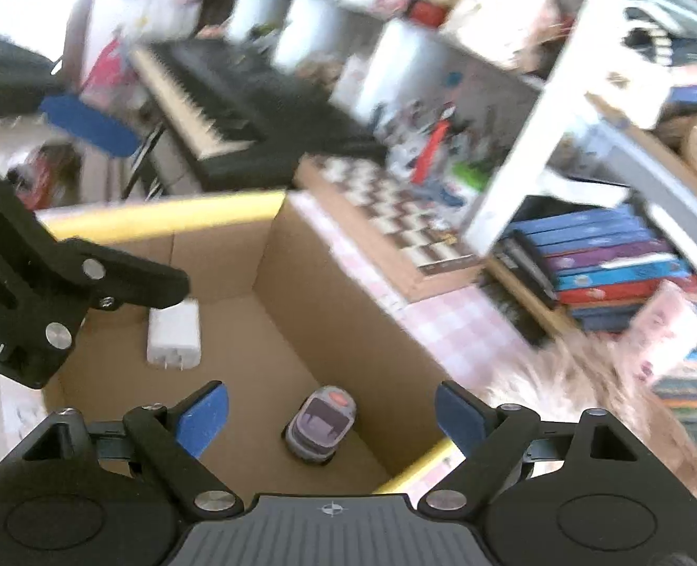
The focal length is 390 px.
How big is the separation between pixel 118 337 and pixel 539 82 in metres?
0.627

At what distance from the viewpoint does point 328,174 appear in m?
0.551

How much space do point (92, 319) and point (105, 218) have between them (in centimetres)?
10.2

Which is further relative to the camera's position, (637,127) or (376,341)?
(637,127)

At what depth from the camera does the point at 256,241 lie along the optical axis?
33.4 cm

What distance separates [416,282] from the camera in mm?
448

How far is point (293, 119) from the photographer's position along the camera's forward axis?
0.691 m

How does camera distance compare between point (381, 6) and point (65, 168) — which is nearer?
point (381, 6)

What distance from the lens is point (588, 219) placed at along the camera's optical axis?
19.52 inches

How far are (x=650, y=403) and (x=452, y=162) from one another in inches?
20.49

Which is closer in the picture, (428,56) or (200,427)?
(200,427)

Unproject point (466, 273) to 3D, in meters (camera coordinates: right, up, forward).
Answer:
(0.159, 0.013, 0.516)

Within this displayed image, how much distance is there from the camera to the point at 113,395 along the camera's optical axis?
0.811ft

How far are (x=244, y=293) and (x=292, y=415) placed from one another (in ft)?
0.444

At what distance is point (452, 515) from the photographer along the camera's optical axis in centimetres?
5.2

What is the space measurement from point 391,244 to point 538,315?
0.244 meters

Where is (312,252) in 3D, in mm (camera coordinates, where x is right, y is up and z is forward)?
(-28, 23, 304)

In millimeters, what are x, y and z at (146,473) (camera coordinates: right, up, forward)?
(-40, -38, 65)

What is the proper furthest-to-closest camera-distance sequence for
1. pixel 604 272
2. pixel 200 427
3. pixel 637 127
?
pixel 604 272
pixel 637 127
pixel 200 427

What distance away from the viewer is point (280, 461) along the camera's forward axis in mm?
264

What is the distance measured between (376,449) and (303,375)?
0.089 meters

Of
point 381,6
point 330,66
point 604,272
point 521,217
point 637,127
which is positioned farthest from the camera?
point 330,66

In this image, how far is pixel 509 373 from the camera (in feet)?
1.188
